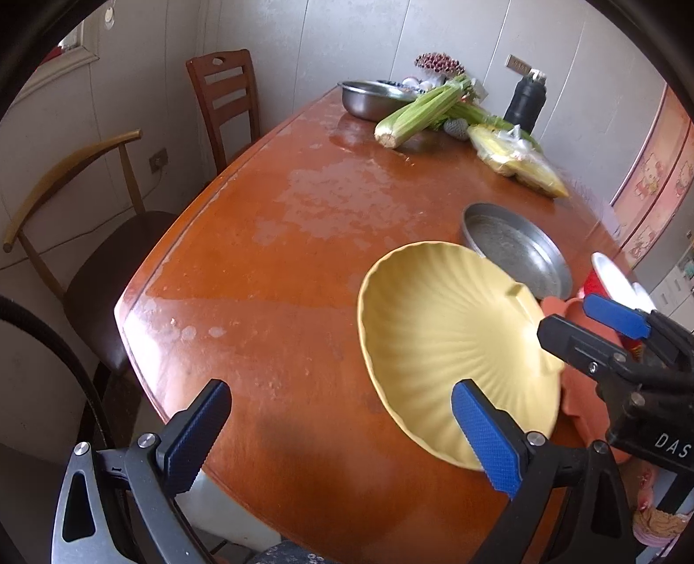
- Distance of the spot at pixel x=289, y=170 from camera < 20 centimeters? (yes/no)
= no
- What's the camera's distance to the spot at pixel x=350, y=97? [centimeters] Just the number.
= 42.6
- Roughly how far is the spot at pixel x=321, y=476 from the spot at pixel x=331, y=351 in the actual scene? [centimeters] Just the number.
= 6.9
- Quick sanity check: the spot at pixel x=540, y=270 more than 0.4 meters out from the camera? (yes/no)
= no
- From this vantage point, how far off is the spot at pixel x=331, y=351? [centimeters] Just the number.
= 14.9
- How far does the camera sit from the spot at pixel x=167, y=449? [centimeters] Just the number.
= 5.6
